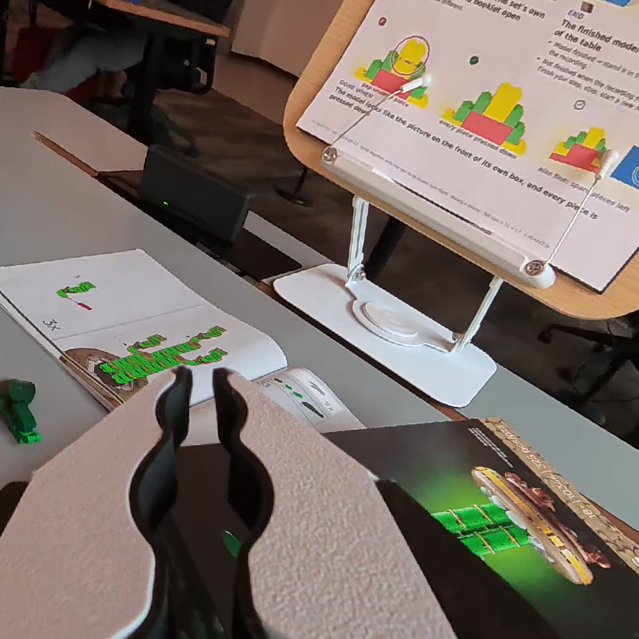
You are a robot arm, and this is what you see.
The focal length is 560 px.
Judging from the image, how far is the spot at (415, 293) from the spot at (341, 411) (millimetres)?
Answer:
2657 mm
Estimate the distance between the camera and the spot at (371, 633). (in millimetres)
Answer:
66 mm
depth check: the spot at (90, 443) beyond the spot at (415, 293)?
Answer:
no
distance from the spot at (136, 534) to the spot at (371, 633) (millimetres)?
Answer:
36 mm
